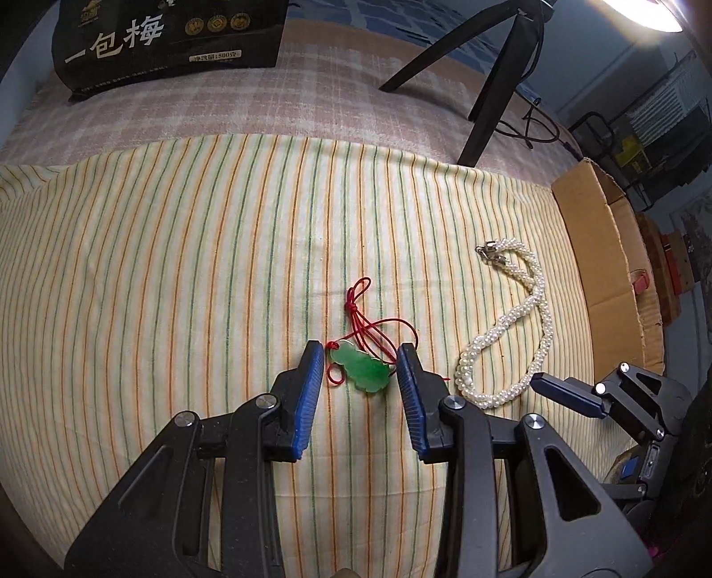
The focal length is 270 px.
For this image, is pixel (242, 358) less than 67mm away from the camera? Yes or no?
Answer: No
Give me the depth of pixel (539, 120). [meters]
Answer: 0.346m
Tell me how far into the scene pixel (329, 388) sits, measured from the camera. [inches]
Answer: 4.7in
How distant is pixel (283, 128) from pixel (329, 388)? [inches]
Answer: 6.3in
